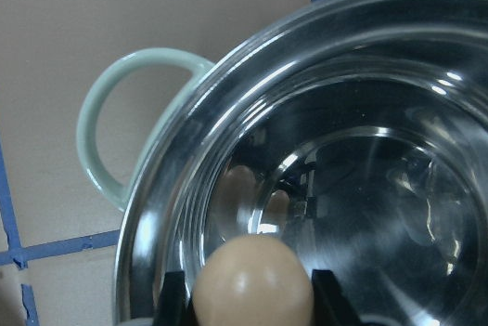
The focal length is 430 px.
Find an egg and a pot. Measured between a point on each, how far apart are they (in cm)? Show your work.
Egg: at (253, 299), depth: about 13.4 cm
Pot: at (346, 136), depth: about 23.6 cm
Gap across the image: about 7.9 cm
Depth gap = 23.6 - 13.4 = 10.2 cm
Distance = sqrt(gap across the image^2 + depth gap^2) = sqrt(7.9^2 + 10.2^2) = 12.9 cm
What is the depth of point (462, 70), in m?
0.187
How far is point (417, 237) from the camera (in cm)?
24.3
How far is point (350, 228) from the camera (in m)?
0.248
